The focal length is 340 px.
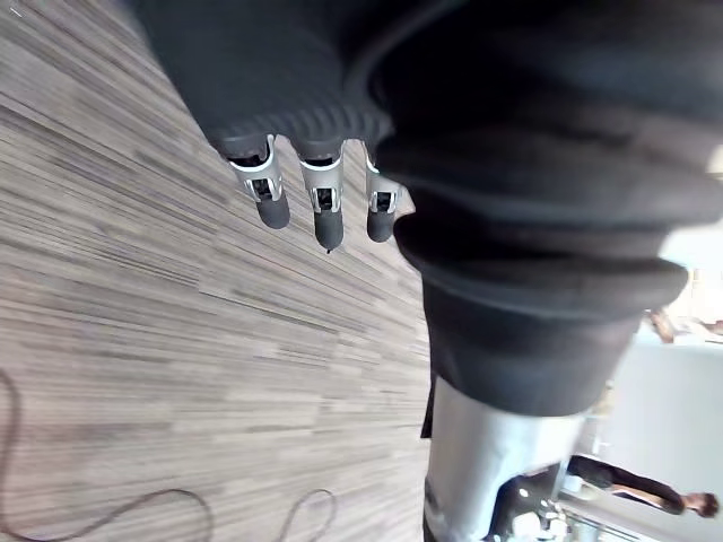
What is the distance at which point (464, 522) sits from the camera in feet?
0.360

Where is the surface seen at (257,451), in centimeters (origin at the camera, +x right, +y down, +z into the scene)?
(-26.8, 39.9, 80.3)

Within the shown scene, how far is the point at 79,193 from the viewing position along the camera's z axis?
50.2 centimetres

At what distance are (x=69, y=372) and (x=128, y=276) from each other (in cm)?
16.3

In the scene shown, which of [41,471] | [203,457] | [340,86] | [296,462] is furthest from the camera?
[296,462]

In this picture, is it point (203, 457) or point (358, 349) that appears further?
point (358, 349)

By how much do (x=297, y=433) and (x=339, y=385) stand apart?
17.5 centimetres

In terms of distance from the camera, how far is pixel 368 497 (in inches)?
47.41

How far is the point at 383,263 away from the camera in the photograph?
1127 mm

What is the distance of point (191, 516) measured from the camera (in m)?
0.691

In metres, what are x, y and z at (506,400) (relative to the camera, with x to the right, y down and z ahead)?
(0.025, 0.022, 0.063)

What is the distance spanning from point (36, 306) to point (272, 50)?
0.620 meters

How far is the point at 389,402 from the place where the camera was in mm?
1244

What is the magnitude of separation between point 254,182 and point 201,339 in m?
0.617

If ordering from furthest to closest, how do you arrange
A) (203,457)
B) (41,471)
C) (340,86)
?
(203,457)
(41,471)
(340,86)

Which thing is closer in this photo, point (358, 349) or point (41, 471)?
point (41, 471)

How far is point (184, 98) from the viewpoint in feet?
0.215

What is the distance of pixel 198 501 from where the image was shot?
70.0 cm

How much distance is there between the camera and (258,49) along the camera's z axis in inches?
2.42

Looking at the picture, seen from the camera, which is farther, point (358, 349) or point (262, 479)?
point (358, 349)

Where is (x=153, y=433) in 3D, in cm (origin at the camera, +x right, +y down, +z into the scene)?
(-39.4, 27.5, 61.9)

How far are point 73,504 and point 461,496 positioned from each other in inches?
28.01

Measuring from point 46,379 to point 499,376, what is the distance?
2.194 ft
